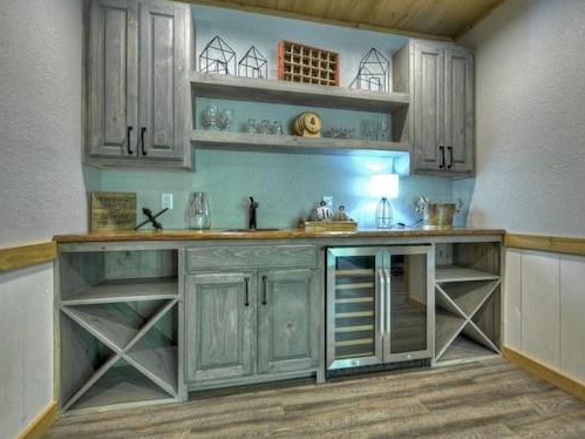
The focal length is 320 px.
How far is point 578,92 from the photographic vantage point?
1.66 metres

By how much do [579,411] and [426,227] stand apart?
4.59ft

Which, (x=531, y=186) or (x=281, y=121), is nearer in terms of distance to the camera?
(x=531, y=186)

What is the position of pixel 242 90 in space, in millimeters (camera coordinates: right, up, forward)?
(-345, 913, 2292)

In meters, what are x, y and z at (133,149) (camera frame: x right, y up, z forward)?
(-0.99, 0.44, 2.11)

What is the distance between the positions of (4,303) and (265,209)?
60.4 inches

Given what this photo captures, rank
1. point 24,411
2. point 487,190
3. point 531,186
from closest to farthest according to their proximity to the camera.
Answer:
point 24,411 < point 531,186 < point 487,190

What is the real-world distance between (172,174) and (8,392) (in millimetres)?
1468

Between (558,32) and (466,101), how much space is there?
28.7 inches

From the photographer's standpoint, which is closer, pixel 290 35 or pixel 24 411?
pixel 24 411

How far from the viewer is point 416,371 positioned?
206 cm

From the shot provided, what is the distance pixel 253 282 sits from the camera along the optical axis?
1.90 m

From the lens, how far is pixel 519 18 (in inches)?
81.1

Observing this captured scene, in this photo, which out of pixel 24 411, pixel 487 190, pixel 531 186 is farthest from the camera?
pixel 487 190

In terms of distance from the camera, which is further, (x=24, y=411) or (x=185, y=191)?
(x=185, y=191)

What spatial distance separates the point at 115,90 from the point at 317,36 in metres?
1.57

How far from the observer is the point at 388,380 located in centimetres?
197

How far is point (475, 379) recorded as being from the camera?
1922mm

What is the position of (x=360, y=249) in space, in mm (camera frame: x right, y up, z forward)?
(438, -188, 1977)

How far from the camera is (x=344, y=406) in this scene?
172 centimetres

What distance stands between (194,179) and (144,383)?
4.48 feet

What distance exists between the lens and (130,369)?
7.41 ft

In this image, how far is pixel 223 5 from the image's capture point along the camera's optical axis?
2.44 metres
